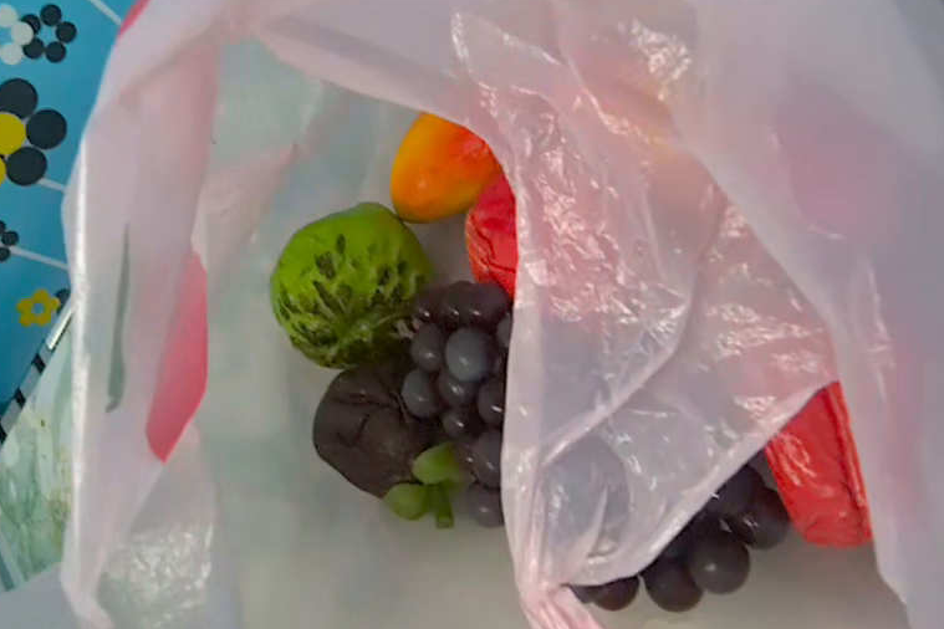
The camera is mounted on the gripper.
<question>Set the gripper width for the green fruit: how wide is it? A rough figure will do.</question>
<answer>7 centimetres</answer>
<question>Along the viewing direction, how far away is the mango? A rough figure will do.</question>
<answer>36 centimetres</answer>
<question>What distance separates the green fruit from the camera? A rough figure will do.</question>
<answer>35 centimetres</answer>
